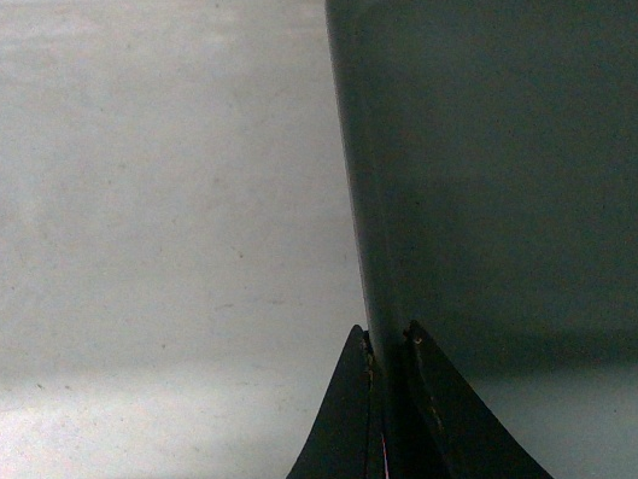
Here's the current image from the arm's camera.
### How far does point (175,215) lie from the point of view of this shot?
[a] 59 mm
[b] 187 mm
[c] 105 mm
b

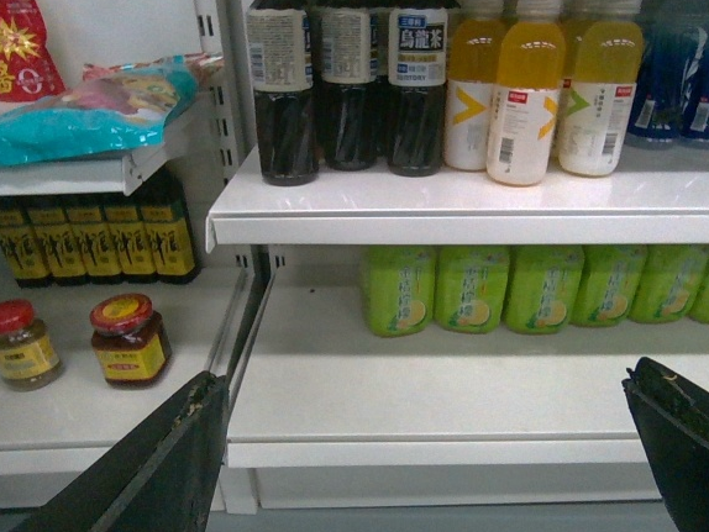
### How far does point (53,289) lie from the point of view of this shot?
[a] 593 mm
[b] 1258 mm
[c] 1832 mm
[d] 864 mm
d

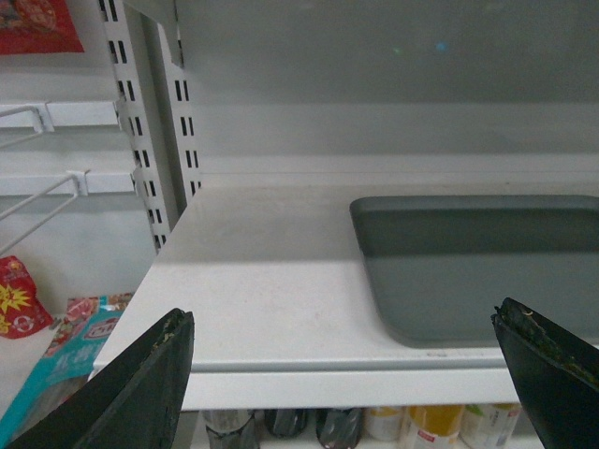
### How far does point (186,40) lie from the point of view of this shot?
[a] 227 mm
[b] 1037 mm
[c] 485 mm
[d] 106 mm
c

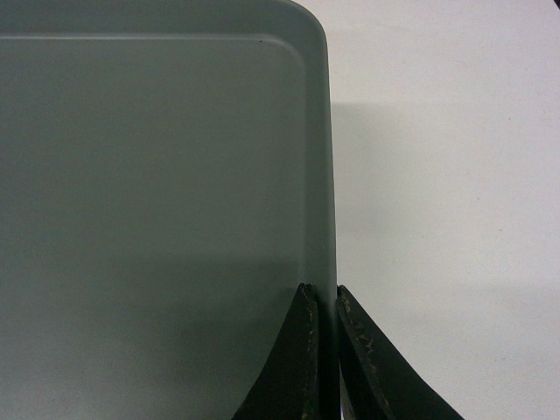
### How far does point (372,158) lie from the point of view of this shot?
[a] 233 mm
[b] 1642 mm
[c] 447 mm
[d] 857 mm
a

